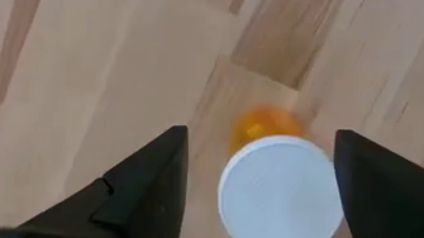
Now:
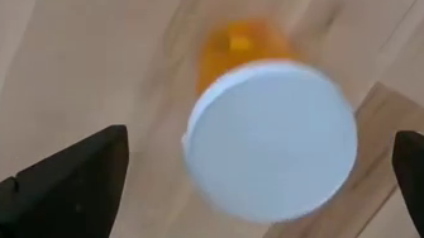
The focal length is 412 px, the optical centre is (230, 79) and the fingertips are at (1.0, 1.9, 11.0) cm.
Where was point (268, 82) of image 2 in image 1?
[274, 151]
